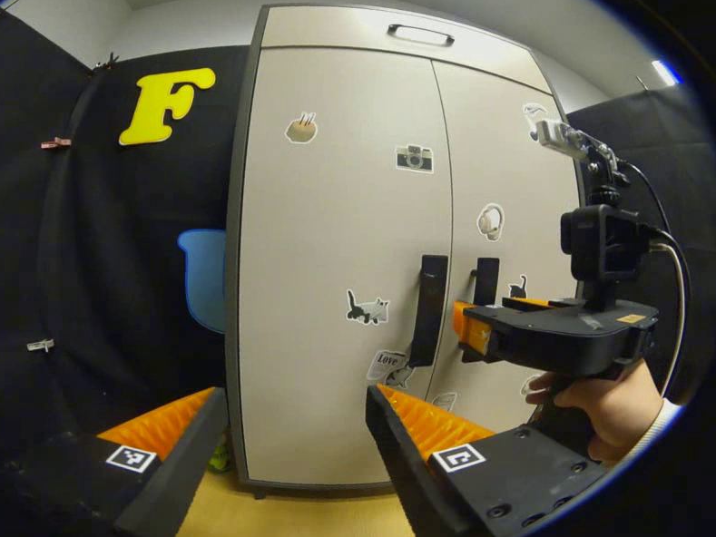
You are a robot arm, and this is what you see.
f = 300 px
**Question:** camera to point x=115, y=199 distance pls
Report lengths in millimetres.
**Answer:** 577mm

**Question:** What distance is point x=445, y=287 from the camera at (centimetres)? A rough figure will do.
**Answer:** 32cm

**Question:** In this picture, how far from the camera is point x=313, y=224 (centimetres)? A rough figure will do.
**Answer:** 33cm

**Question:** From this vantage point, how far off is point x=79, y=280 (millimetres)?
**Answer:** 557mm

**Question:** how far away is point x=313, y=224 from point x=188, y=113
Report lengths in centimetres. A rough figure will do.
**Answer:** 67cm

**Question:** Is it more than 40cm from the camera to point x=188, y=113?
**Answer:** yes

